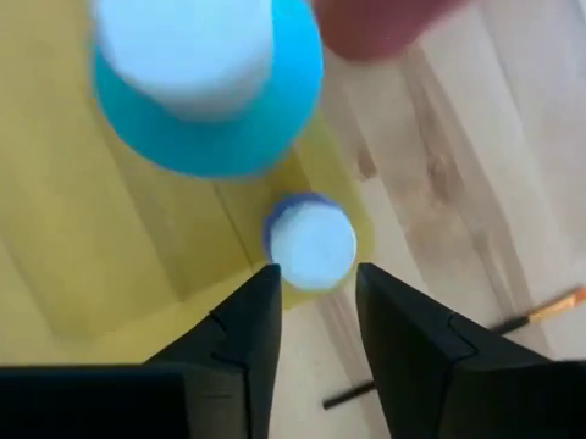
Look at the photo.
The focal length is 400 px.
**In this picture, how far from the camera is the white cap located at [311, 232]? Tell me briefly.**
I'd say 12.1cm.

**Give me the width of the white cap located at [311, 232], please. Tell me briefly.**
The white cap located at [311, 232]: about 2.7cm.

